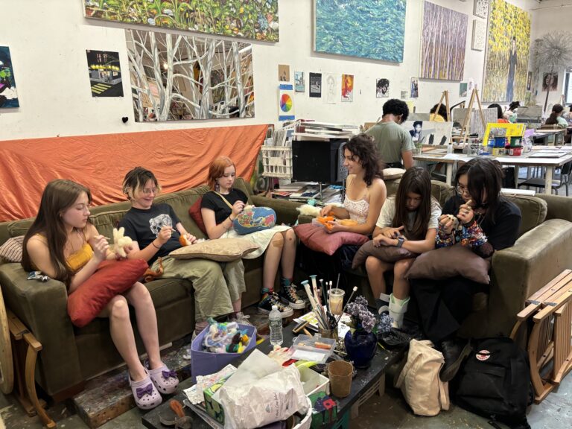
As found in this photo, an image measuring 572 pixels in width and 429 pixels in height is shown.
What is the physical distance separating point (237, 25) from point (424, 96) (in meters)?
3.84

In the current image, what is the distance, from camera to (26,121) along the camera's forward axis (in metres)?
2.56

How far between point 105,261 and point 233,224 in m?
0.90

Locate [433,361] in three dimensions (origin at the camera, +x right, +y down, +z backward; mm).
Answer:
(680, 680, -1968)

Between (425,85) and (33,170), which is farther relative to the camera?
(425,85)

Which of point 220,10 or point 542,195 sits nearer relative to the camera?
point 542,195

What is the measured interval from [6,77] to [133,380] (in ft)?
6.07

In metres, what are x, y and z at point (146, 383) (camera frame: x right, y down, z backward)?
(-0.66, 0.80, -2.00)

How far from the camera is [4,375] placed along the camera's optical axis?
2.00 metres

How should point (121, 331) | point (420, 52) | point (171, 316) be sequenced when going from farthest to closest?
point (420, 52) > point (171, 316) > point (121, 331)

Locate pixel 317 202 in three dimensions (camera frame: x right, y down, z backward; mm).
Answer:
(253, -92, -3410)

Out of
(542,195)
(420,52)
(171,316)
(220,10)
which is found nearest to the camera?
(171,316)

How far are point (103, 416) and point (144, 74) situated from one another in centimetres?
222

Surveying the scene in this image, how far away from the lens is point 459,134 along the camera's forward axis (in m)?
6.14

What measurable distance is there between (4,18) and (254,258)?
2.00m

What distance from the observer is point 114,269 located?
201 centimetres

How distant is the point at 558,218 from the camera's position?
2.71 metres

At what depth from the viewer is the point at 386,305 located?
8.19ft

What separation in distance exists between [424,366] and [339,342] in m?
0.41

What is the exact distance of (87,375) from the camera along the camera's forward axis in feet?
6.85

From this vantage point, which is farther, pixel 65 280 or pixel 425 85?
pixel 425 85

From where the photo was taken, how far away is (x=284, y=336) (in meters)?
2.01

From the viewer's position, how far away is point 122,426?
1953 millimetres
